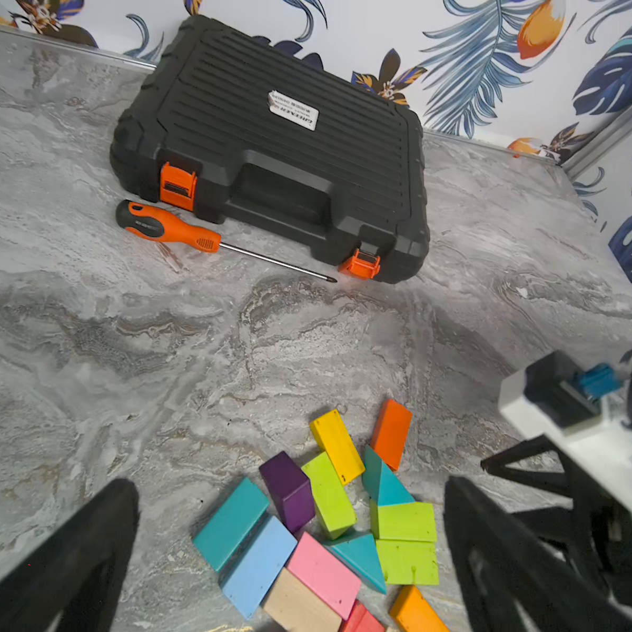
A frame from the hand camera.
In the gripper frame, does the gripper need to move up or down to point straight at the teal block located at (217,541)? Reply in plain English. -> To aim directly at the teal block located at (217,541), the end effector must shift, in its own frame, down.
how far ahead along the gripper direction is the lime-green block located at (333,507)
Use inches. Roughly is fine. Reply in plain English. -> Along where the gripper points, the separation between its tips and the lime-green block located at (333,507) is 6 inches.
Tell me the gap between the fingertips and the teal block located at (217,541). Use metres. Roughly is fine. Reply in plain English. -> The gap from the gripper tips to the teal block located at (217,541) is around 0.23 metres.
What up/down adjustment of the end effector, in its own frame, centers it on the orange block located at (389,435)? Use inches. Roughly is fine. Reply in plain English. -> The up/down offset of the orange block located at (389,435) from the tool axis, in the gripper's own frame, is 8 inches down.
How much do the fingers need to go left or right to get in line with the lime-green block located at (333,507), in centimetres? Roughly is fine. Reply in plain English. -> I need to move sideways to line up with the lime-green block located at (333,507), and the move is 4 centimetres to the right.
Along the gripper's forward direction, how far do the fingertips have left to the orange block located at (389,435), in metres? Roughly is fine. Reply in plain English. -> The forward distance from the fingertips along the tool axis to the orange block located at (389,435) is 0.20 metres.
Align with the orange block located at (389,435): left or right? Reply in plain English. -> Relative to the gripper, the orange block located at (389,435) is on the right.
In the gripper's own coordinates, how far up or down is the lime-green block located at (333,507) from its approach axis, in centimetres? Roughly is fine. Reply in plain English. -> The up/down move of the end effector in its own frame that lines it up with the lime-green block located at (333,507) is 21 centimetres down.
